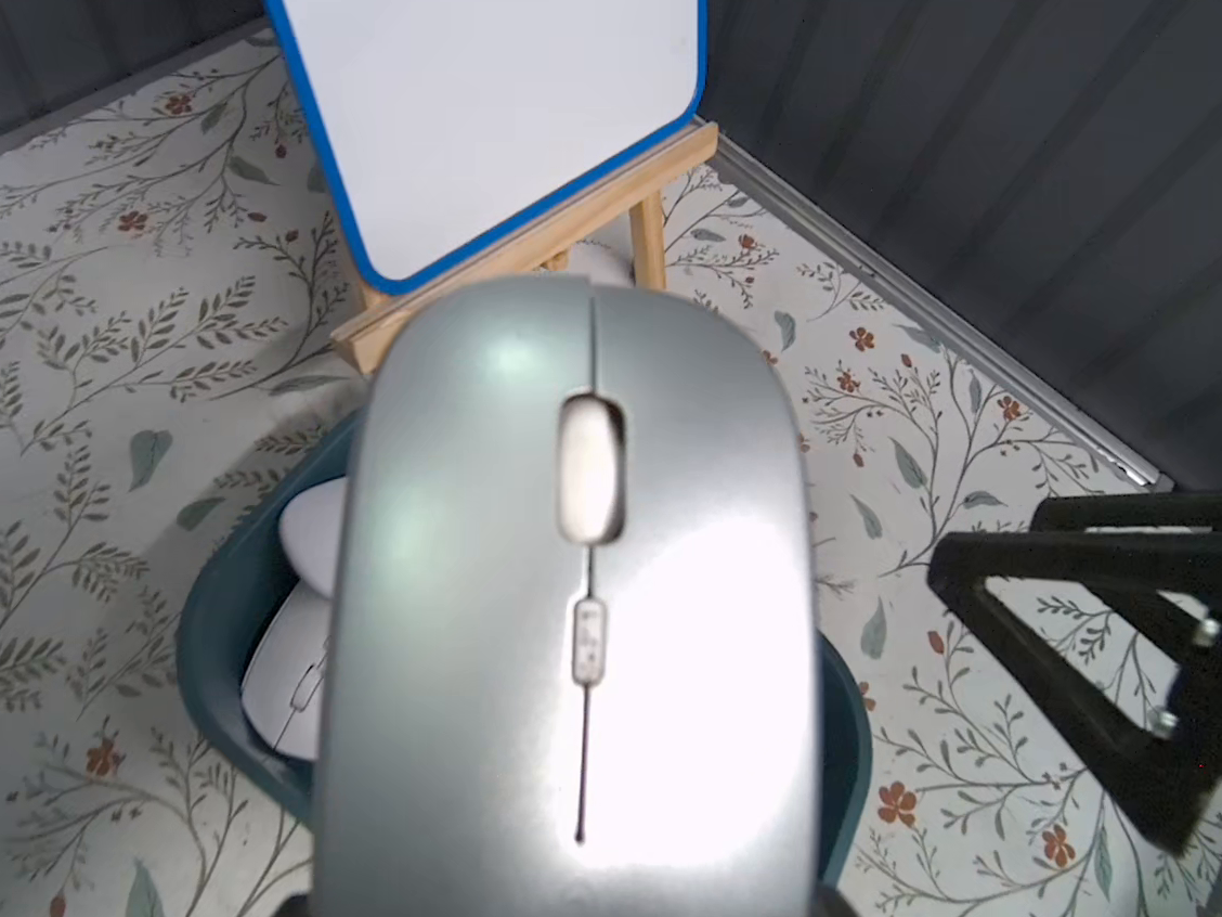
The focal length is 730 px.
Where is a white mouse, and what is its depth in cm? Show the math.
Location: (314, 516)
Opposite edges: (303, 581), (315, 485)
Apparent size = sqrt((315 - 303)^2 + (581 - 485)^2) = 97 px
Physical size ≈ 3.7 cm
Depth = focal length * physical size / apparent size = 730 * 3.7 / 97 = 27.8 cm
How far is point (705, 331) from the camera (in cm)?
9.3
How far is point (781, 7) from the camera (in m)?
0.482
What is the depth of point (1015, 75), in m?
0.415
